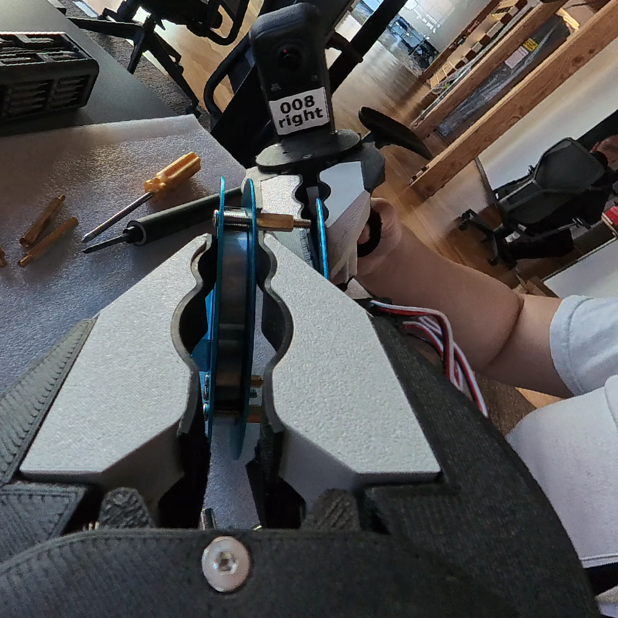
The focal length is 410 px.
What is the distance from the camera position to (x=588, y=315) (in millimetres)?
432

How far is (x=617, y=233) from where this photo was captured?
12.516 feet

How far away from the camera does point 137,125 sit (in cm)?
31.0

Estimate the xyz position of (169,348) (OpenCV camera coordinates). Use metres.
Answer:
(-0.030, 0.008, 0.084)

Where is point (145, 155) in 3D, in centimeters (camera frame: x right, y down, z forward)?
(-13.1, -12.2, 29.6)

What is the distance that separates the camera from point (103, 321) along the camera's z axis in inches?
3.47

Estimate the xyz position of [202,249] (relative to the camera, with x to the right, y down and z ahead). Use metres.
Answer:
(-0.033, -0.019, 0.118)

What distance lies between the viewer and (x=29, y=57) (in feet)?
0.70

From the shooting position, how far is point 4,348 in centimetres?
16.0

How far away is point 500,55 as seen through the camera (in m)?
4.79

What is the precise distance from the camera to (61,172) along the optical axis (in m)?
0.23

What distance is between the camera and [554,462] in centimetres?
34.1
